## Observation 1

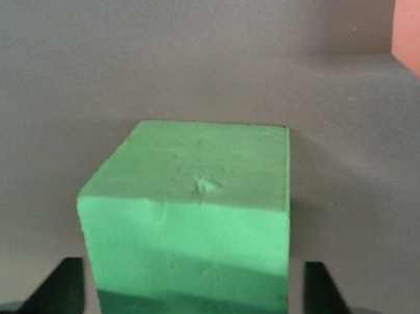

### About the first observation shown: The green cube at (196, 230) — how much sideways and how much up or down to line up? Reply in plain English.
To center the green cube at (196, 230) on the tool axis, the gripper moves 0.2 in right and 1.6 in up.

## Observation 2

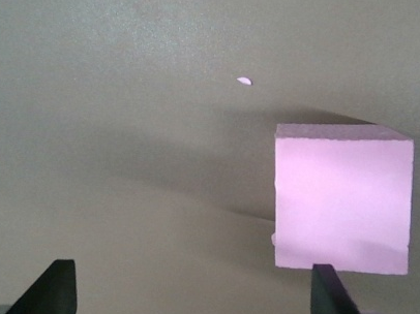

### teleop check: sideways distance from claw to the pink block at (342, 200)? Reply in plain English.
Laterally, the pink block at (342, 200) lies away from the gripper tips by 2.6 in right.

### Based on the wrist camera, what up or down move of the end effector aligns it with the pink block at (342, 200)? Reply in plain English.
The gripper's vertical error to the pink block at (342, 200), expressed in its own frame, is 1.2 in up.

